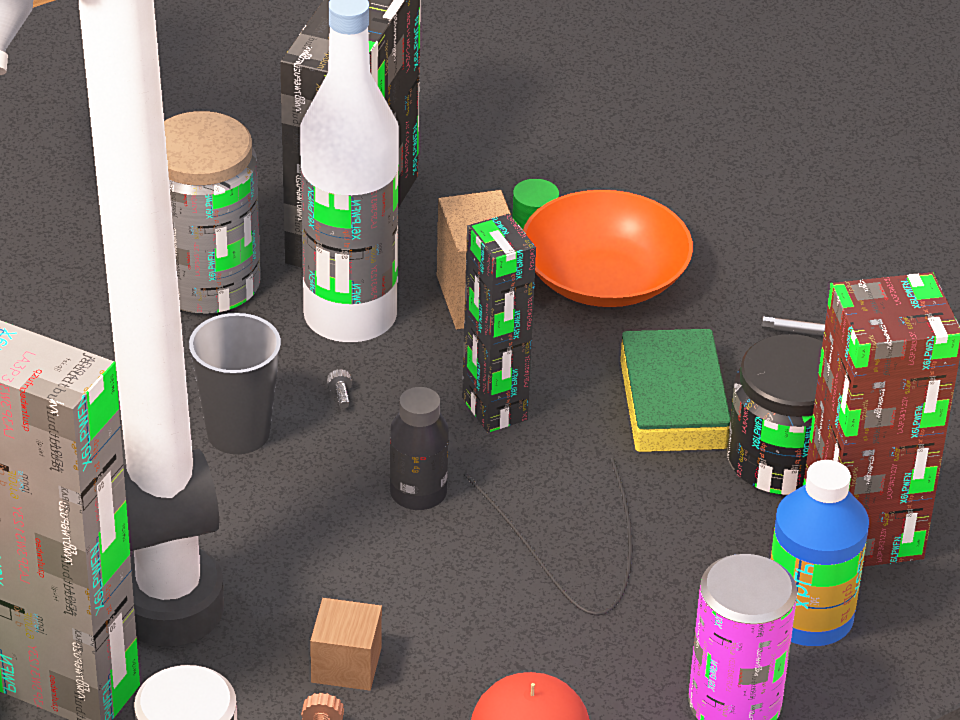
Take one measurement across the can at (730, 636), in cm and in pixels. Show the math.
True size ≈ 6.5 cm
Endpoints: (695, 633), (789, 643)
Size in pixels = √((789 − 695)² + (643 − 633)²) = 95 px
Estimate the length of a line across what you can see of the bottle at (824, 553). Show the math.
True size ≈ 6.5 cm
Endpoints: (772, 546), (863, 559)
Size in pixels = √((863 − 772)² + (559 − 546)²) = 92 px
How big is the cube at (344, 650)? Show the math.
True size ≈ 6.0 cm
Endpoints: (340, 686), (351, 602)
Size in pixels = √((351 − 340)² + (686 − 602)²) = 85 px
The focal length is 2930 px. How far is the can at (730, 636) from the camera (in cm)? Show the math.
Distance = focal length × true size ÷ size in pixels = 2930 × 6.5 ÷ 95 = 200.5 cm
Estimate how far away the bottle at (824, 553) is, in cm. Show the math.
Distance = focal length × true size ÷ size in pixels = 2930 × 6.5 ÷ 92 = 207.0 cm
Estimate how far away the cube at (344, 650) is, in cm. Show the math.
Distance = focal length × true size ÷ size in pixels = 2930 × 6.0 ÷ 85 = 206.8 cm
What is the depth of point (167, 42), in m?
2.666
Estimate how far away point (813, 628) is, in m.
2.108
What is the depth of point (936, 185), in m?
2.535
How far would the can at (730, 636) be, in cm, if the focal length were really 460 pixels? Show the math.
Distance = focal length × true size ÷ size in pixels = 460 × 6.5 ÷ 95 = 31.5 cm
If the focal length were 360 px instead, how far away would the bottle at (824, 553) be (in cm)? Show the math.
Distance = focal length × true size ÷ size in pixels = 360 × 6.5 ÷ 92 = 25.4 cm
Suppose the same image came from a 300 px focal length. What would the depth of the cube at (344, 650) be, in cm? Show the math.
Distance = focal length × true size ÷ size in pixels = 300 × 6.0 ÷ 85 = 21.2 cm
